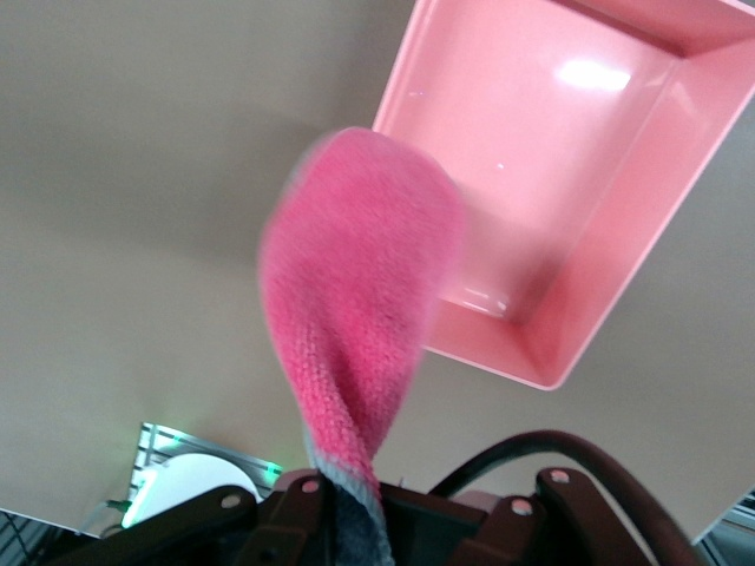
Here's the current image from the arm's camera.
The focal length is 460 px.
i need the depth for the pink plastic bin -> about 42.6 cm
